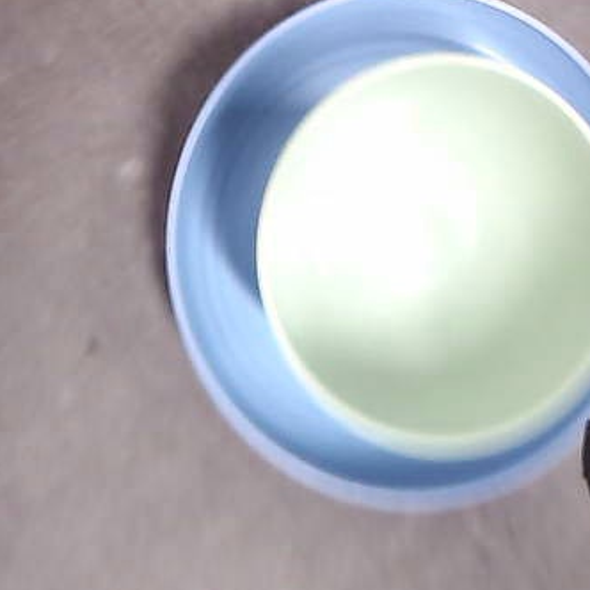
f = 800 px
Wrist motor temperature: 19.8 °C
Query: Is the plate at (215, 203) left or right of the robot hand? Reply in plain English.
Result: The side of the gripper that the plate at (215, 203) is on is the left.
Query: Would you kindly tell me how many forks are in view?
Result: There are no forks in view.
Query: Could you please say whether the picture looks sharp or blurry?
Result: The picture looks rather soft and blurry.
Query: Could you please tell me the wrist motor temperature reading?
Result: 19.8 °C
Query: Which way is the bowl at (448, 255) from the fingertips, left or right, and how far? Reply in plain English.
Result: The lateral offset of the bowl at (448, 255) from the gripper fingertips is 2.5 inches to the right.
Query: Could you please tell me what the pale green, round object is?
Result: It looks like a bowl.
